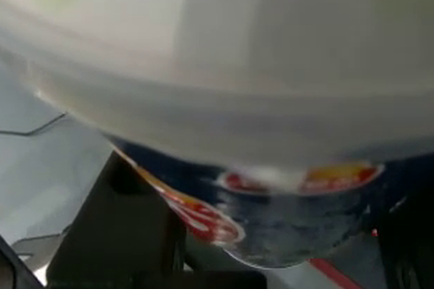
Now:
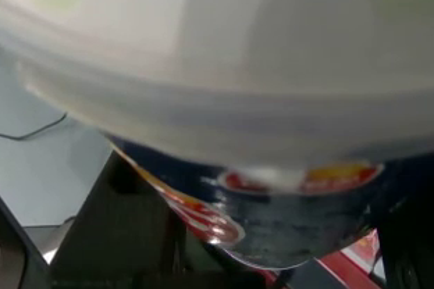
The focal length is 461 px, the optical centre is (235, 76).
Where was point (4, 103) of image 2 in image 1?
[9, 101]
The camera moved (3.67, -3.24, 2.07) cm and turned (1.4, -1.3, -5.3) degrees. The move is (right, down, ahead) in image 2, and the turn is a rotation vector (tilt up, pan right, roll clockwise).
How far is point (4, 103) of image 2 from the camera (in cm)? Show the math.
Match in image 1: (9, 101)
Lens distortion: small
With the camera's turn undone = (9, 101) rotated by (-1.4, 1.3, 5.3) degrees = (20, 92)
Parallax in x = 20 − 4 = 16 px
Pixels from centre = 20 − 235 = -215 px
Depth = (focal length × move right − pixels from centre × move ahead) ÷ parallax = (461 × 3.67 − (-215) × 2.07) ÷ 16 = (1691.87 − (-445.05)) ÷ 16 = 2136.92 ÷ 16 = 133.6 cm
